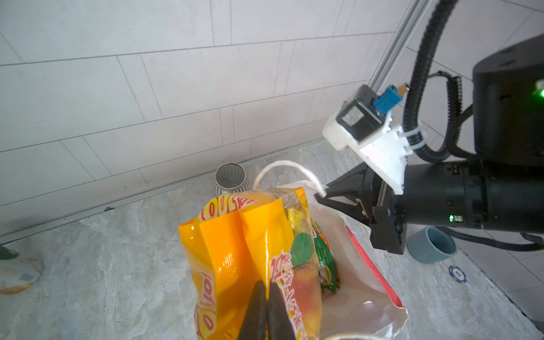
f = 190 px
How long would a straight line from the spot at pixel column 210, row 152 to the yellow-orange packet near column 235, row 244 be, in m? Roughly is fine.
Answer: 0.53 m
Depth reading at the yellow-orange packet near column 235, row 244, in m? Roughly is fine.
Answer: 0.10 m
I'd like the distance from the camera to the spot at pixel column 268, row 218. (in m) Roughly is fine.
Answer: 0.10 m
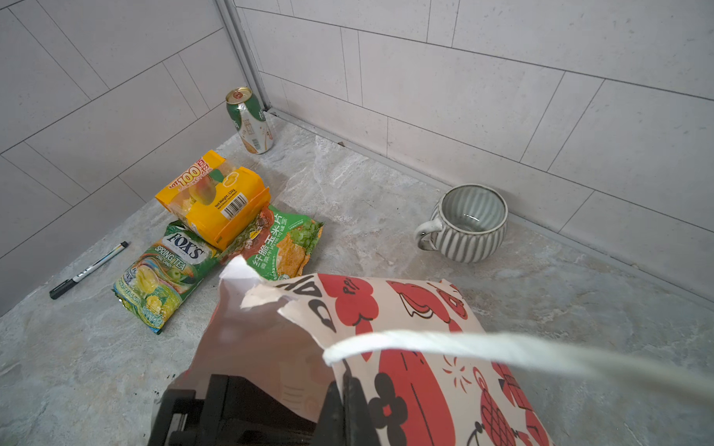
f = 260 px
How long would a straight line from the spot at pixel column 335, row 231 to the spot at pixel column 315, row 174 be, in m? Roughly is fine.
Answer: 0.15 m
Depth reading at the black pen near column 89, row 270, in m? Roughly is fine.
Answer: 0.46 m
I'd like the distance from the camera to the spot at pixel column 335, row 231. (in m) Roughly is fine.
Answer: 0.46 m
